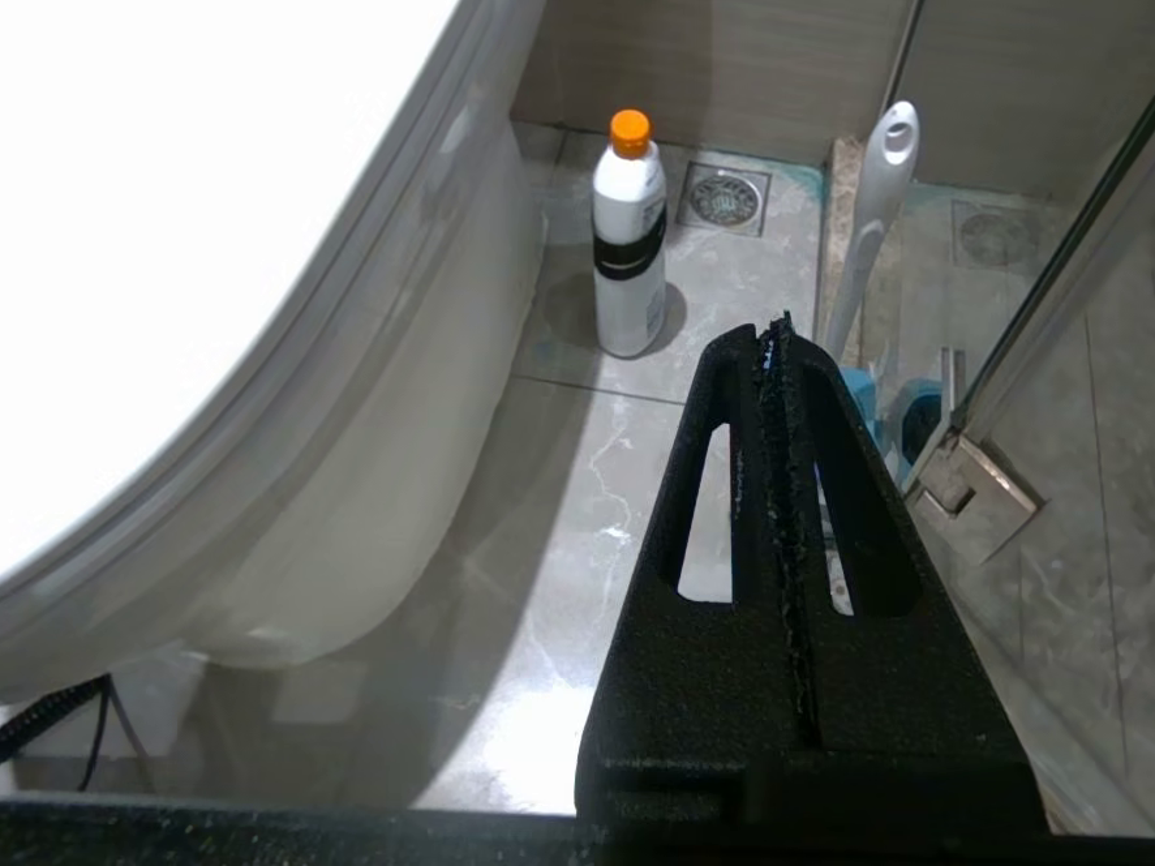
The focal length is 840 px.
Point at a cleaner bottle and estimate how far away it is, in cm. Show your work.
Position in the image: (628, 239)
Endpoints: (592, 234), (665, 234)
Apparent size = 665 − 592 = 73 px
Physical size ≈ 6.3 cm
Depth = focal length × physical size / apparent size = 840 × 6.3 / 73 = 72.5 cm
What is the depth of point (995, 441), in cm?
42.3
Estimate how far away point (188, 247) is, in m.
0.358
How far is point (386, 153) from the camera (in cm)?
40.8
